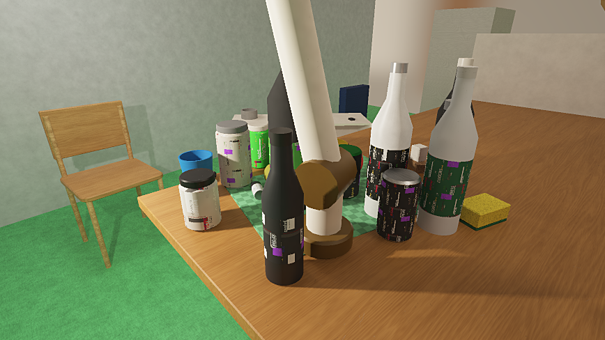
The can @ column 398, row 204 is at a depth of 52.9 cm.
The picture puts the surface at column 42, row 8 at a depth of 203.7 cm.
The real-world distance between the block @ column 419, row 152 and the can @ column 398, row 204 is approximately 37.0 cm.
